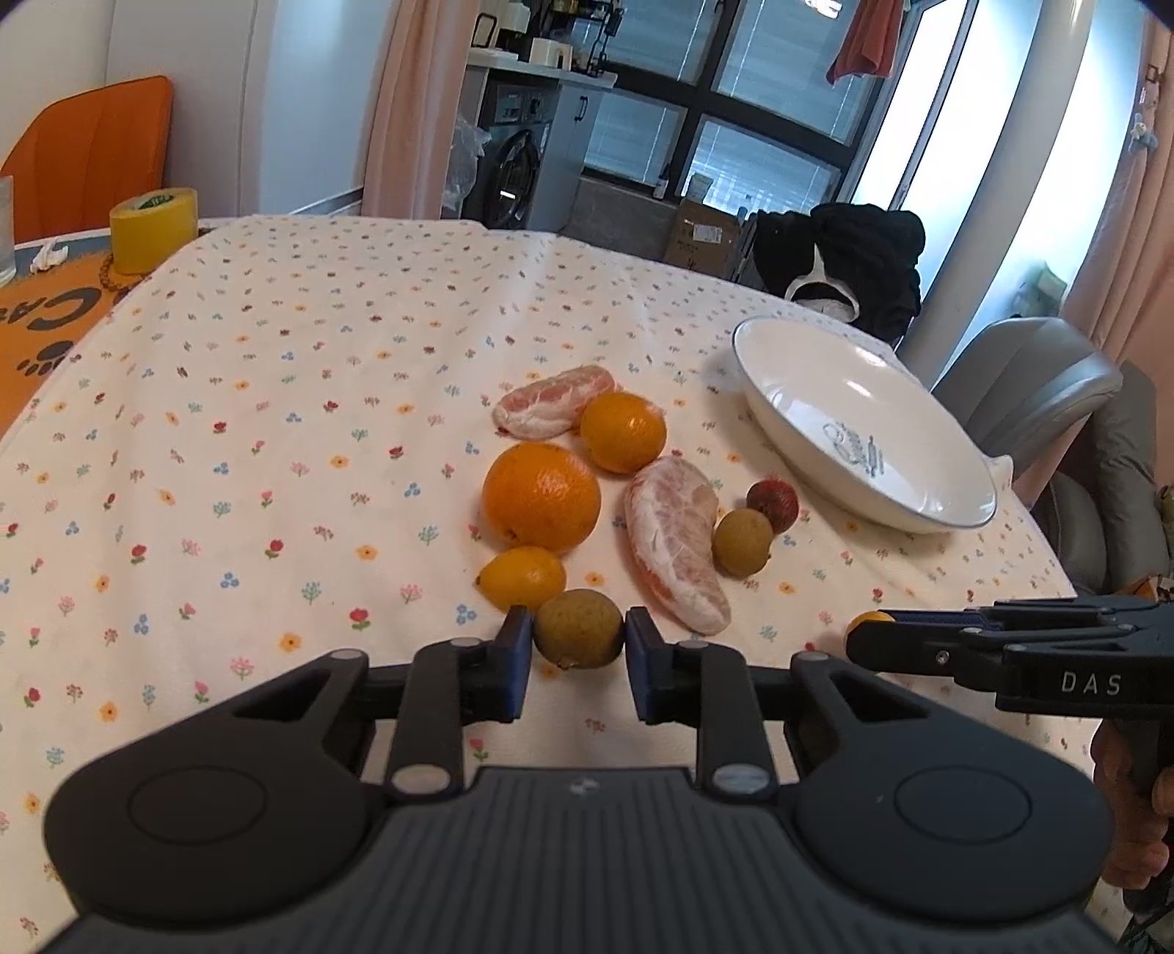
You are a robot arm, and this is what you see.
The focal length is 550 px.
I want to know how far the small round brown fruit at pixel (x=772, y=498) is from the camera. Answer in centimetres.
24 cm

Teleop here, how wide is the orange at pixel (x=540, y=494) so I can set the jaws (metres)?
0.04 m

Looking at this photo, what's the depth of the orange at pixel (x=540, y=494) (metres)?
0.19 m

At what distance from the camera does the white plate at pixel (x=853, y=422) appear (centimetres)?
35 cm

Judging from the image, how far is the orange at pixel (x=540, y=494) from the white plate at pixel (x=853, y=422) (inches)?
11 in

